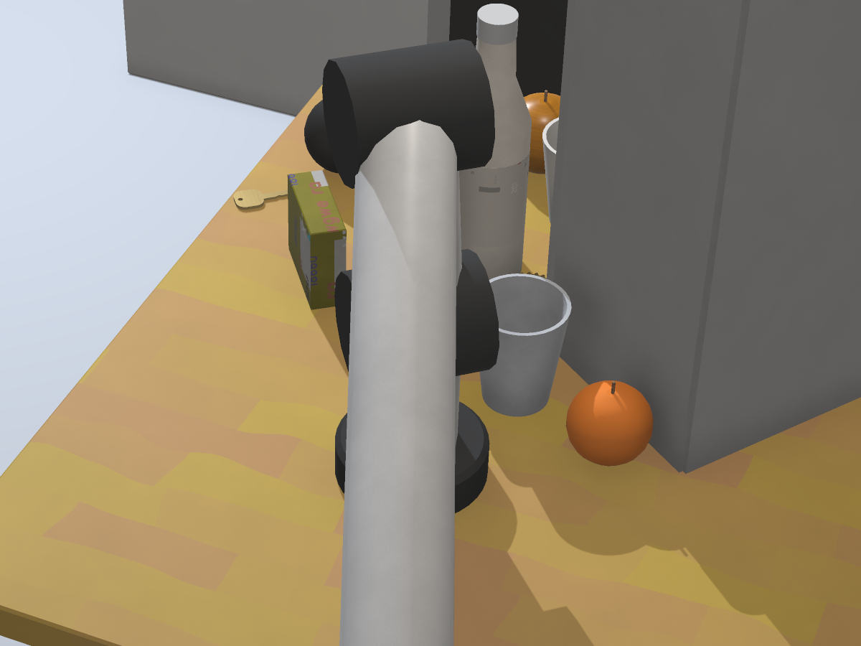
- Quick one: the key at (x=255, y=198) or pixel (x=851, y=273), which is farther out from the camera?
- the key at (x=255, y=198)
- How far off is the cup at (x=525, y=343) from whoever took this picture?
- 1.6m
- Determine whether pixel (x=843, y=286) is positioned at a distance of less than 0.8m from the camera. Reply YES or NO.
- NO
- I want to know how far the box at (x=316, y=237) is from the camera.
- 1.7m
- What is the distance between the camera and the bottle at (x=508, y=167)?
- 1.7m
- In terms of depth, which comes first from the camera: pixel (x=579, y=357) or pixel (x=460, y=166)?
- pixel (x=460, y=166)
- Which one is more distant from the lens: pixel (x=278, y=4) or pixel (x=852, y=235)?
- pixel (x=278, y=4)
